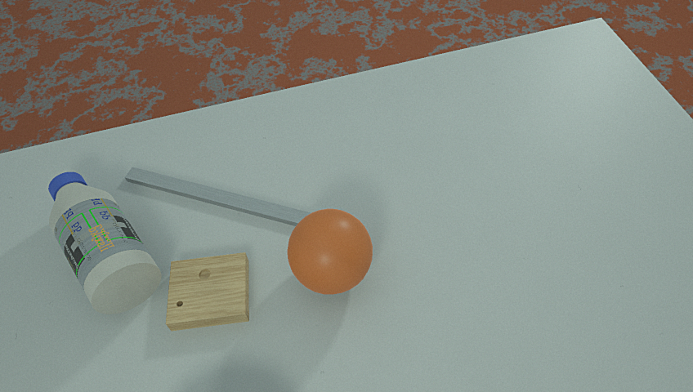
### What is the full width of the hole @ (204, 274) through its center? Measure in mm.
9

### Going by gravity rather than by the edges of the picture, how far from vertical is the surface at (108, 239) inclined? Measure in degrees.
73

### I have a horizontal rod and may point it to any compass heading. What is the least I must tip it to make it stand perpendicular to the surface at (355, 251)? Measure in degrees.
40

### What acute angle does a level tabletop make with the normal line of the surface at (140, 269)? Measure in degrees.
0

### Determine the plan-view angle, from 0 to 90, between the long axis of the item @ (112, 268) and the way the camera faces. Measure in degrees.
33

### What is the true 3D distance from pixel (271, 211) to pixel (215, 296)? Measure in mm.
93

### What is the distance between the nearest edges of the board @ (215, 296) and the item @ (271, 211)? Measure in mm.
44

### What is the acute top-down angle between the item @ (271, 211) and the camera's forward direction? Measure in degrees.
67

